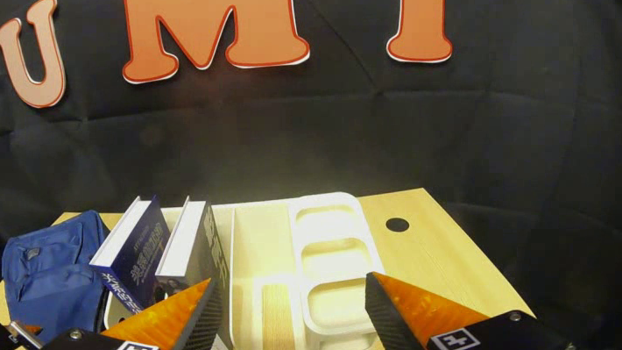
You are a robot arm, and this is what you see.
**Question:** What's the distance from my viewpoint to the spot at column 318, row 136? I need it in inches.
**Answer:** Roughly 23.2 in

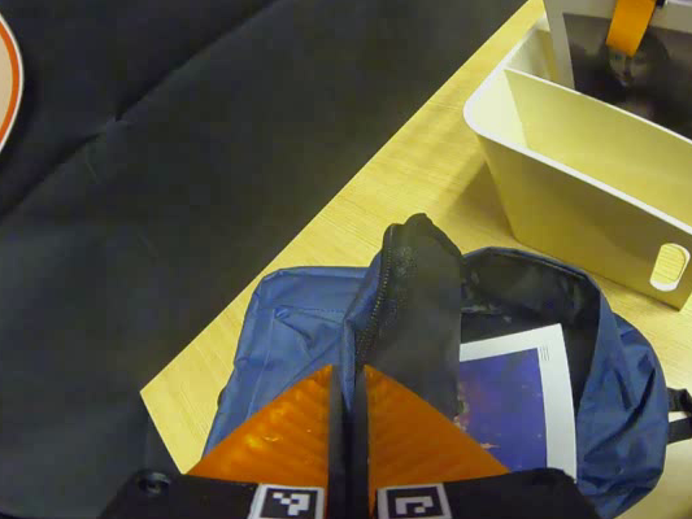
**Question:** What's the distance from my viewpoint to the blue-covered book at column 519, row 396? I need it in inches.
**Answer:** Roughly 11.2 in

